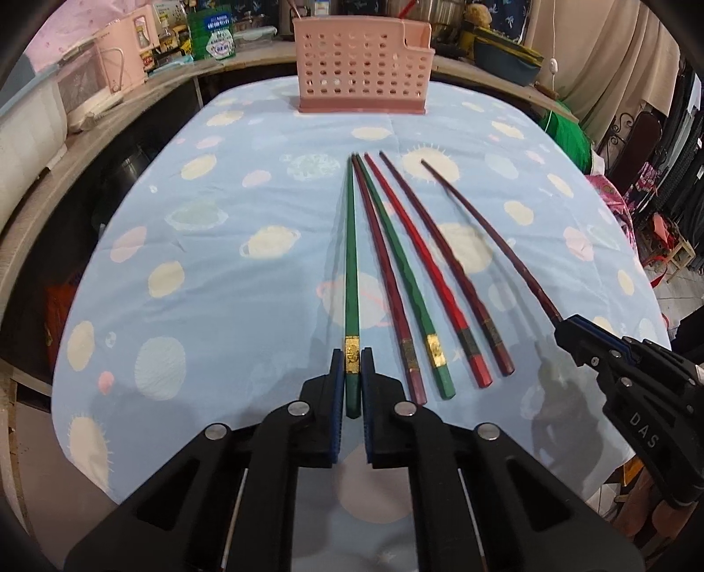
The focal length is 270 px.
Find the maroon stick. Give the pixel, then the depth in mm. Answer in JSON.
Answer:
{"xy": [503, 244], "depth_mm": 201}

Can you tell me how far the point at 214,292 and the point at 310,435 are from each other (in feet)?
0.458

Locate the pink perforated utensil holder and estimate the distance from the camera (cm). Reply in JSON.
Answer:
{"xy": [361, 66], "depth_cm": 26.8}

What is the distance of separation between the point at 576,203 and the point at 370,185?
0.919ft

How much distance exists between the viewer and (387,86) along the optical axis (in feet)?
0.970

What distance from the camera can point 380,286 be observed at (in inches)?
7.08

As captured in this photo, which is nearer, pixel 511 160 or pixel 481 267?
pixel 481 267

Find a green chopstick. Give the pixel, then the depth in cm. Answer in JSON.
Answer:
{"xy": [350, 263], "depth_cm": 17.4}

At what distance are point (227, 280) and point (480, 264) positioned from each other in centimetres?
19.0

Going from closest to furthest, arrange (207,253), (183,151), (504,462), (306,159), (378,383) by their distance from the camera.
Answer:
(504,462)
(378,383)
(207,253)
(306,159)
(183,151)

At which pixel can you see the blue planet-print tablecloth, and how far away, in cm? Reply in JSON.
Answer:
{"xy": [211, 263], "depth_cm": 18.5}

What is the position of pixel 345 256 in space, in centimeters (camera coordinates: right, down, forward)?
(-0.5, -2.1, 19.2)

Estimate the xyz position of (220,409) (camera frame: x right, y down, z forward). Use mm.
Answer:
(-77, 72, 132)

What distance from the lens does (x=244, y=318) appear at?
164 millimetres

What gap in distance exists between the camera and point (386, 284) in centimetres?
17.9

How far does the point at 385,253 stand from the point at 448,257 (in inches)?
1.90

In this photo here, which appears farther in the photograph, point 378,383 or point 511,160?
point 511,160

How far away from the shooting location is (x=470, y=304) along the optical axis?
175mm

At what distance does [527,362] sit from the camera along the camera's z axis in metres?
0.152

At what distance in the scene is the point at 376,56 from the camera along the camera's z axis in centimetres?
25.6

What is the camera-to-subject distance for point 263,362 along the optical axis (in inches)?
5.90
